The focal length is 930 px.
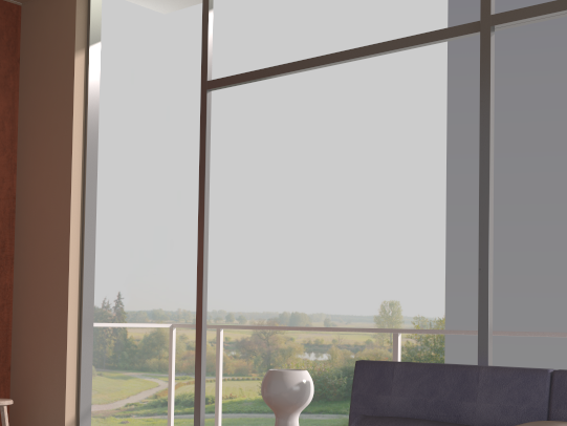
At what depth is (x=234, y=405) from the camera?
22.4 m

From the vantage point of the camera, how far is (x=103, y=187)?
22.4m

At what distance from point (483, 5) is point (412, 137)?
20.2 m

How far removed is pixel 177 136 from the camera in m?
22.9

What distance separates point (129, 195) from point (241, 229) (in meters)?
2.86

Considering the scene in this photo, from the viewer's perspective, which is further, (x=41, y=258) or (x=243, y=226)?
(x=243, y=226)

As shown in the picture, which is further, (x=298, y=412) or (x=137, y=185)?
(x=137, y=185)

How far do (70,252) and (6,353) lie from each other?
0.86 meters

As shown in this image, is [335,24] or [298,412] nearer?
[298,412]

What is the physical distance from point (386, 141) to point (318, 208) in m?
2.49

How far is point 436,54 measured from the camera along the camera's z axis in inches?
963

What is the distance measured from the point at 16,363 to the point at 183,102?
57.8 feet

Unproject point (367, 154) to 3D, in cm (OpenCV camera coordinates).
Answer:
(212, -146, 2380)

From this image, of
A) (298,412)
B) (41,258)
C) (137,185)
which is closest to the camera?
(298,412)

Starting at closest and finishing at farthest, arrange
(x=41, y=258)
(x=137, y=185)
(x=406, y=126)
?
(x=41, y=258) < (x=137, y=185) < (x=406, y=126)

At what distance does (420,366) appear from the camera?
3.60m

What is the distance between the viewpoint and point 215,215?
75.1 ft

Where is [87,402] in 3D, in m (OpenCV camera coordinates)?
(-1.19, 1.15, 5.56)

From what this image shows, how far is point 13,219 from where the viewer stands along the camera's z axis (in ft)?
19.6

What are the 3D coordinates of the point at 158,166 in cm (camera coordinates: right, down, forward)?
(-305, -113, 2275)

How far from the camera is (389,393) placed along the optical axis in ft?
12.0

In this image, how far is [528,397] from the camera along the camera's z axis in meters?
3.29

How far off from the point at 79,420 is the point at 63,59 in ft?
7.28
